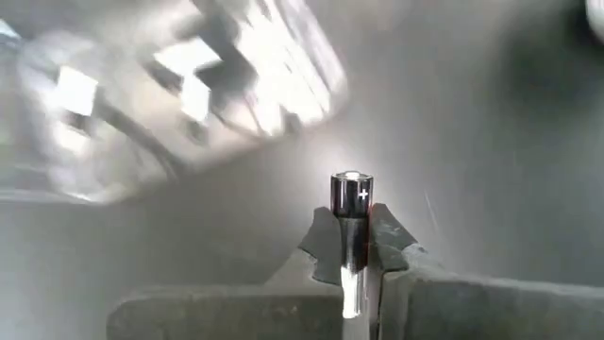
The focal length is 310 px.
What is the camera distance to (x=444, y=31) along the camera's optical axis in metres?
0.256

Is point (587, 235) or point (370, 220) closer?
point (370, 220)

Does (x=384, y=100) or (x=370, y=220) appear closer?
(x=370, y=220)

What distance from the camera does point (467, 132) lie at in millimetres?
231

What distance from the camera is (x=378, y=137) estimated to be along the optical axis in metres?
0.229

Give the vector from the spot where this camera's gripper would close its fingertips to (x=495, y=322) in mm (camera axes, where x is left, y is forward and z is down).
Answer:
(-12, -73, -1)

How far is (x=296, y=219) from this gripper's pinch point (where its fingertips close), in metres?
0.105

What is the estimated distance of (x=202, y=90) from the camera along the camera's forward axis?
238 mm

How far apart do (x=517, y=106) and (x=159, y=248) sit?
289mm

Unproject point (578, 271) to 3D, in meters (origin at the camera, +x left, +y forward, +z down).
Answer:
(-0.184, 0.205, 0.065)

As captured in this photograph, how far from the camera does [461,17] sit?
260 millimetres

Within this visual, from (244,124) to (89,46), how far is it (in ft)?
0.488

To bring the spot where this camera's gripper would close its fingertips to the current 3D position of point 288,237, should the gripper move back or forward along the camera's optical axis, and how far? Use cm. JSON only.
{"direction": "forward", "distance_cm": 10.0}

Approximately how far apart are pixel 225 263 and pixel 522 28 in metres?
0.306

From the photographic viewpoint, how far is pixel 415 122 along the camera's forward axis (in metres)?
0.233

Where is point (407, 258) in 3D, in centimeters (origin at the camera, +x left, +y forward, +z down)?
(-2.3, 7.0, 1.9)

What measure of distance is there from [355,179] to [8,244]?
10.17 inches

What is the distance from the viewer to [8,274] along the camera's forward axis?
0.686 feet

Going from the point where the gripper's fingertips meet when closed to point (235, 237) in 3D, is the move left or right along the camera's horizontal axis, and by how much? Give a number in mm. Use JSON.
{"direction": "left", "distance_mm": 59}

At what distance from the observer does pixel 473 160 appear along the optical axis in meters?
0.225

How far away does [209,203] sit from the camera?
0.707 ft

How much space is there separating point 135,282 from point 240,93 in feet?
0.500

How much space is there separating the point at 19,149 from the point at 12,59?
8.0cm

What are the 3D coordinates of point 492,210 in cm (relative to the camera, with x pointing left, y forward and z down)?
(-13.1, 21.5, 2.5)
